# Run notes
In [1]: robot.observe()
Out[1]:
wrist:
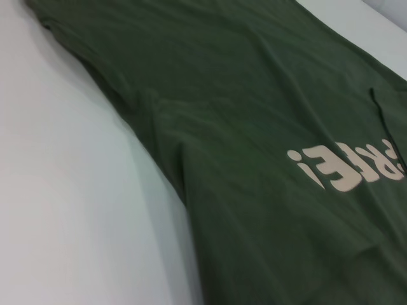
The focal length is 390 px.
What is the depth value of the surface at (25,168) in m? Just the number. 0.246
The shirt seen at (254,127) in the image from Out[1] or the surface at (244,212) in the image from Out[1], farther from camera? shirt seen at (254,127) in the image from Out[1]
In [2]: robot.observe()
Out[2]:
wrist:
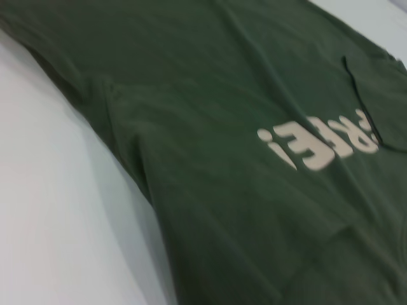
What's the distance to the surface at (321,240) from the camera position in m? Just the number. 0.259
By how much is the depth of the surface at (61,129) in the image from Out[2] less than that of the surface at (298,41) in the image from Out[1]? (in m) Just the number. 0.315
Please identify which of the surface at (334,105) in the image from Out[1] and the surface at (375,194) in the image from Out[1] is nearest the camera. surface at (375,194) in the image from Out[1]
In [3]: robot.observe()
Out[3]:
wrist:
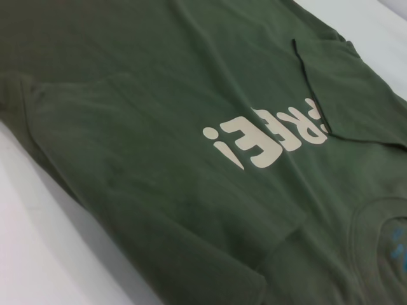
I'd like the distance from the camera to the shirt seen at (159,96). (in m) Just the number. 0.327
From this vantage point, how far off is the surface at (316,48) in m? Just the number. 0.506
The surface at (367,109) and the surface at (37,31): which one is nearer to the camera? surface at (37,31)
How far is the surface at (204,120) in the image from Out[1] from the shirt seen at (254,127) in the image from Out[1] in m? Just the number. 0.052
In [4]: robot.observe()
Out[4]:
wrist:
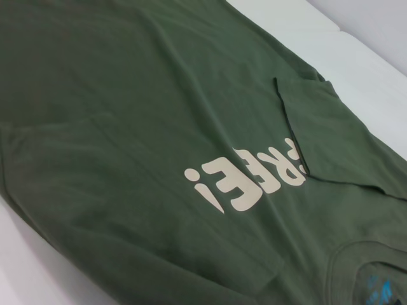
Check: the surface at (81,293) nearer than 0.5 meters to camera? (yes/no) Yes
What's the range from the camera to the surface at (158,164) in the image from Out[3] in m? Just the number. 0.271
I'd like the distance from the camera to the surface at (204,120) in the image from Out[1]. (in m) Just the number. 0.342
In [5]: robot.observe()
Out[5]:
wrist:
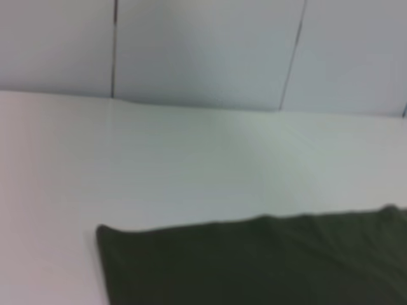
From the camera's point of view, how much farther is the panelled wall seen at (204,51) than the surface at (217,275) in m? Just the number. 0.449
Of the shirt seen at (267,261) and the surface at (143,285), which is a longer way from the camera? shirt seen at (267,261)
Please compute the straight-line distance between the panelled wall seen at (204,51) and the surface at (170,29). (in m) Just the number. 0.085
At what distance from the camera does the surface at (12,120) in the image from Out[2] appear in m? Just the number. 0.262
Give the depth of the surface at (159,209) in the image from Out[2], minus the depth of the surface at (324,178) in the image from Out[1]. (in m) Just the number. -0.096
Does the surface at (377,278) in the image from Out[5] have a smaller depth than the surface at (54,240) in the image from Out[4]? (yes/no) No
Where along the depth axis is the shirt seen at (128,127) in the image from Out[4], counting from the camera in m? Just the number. 0.331
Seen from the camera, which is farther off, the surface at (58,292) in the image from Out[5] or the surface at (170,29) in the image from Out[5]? surface at (170,29) in the image from Out[5]
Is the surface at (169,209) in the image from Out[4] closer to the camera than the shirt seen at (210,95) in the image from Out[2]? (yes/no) Yes
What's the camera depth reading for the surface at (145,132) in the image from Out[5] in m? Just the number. 0.660
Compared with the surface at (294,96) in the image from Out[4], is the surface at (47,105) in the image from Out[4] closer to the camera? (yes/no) Yes
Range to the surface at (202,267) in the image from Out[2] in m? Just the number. 0.218
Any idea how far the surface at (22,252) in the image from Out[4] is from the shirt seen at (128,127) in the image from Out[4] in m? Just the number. 0.139
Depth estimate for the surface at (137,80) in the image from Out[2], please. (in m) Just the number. 0.330
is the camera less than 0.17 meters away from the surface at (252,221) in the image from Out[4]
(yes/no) No
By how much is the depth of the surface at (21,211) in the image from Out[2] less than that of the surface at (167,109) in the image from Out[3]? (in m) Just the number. 0.101
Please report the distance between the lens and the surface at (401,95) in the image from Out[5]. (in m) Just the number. 1.014
